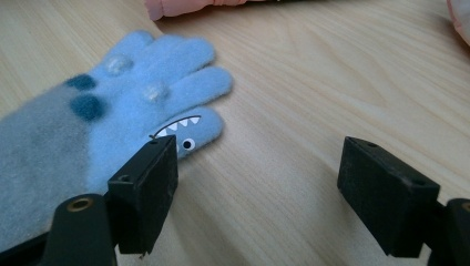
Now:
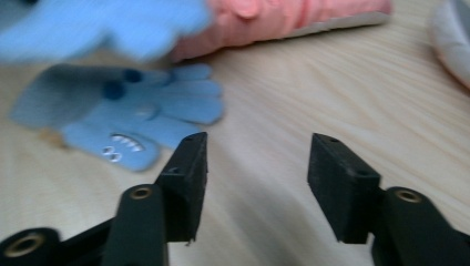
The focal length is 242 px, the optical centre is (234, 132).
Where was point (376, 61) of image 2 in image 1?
[384, 31]
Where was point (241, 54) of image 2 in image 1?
[232, 16]
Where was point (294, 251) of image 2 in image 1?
[296, 245]
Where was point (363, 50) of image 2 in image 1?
[370, 18]
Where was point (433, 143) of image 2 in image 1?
[449, 123]
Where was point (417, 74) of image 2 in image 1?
[429, 47]
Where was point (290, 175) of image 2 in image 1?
[291, 156]
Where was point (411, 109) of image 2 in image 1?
[424, 84]
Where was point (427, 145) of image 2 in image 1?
[442, 125]
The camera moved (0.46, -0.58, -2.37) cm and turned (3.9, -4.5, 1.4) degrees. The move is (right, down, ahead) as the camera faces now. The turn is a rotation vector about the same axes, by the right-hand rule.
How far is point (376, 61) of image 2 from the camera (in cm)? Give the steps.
Same point in image 1: (384, 31)
Lens distortion: small
Without the rotation = (384, 31) rotated by (-3.9, 4.5, -1.4) degrees = (405, 41)
Disparity in x = 405 - 376 = 29 px
Pixels from centre = 405 - 234 = 171 px
Depth = (focal length × move right - pixels from centre × move ahead) / disparity = (242 × 0.46 - 171 × (-2.37)) / 29 = (111.32 - (-405.27)) / 29 = 516.59 / 29 = 17.8 cm
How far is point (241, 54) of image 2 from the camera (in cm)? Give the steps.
Same point in image 1: (232, 16)
Lens distortion: small
Without the rotation = (232, 16) rotated by (-3.9, 4.5, -1.4) degrees = (248, 35)
Disparity in y = 35 - 54 = -19 px
Pixels from centre = 35 - 132 = -97 px
Depth = (focal length × move down - pixels from centre × move ahead) / disparity = (242 × (-0.58) - (-97) × (-2.37)) / (-19) = (-140.36 - 229.89) / (-19) = -370.25 / (-19) = 19.5 cm
